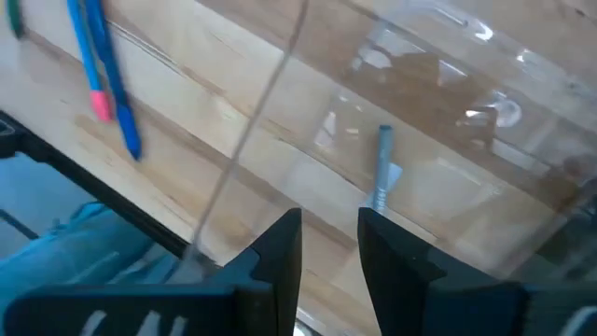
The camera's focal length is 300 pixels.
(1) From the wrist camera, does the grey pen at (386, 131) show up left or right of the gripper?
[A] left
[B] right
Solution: B
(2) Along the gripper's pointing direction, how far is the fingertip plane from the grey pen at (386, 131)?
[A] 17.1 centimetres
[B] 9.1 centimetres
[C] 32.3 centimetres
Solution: B
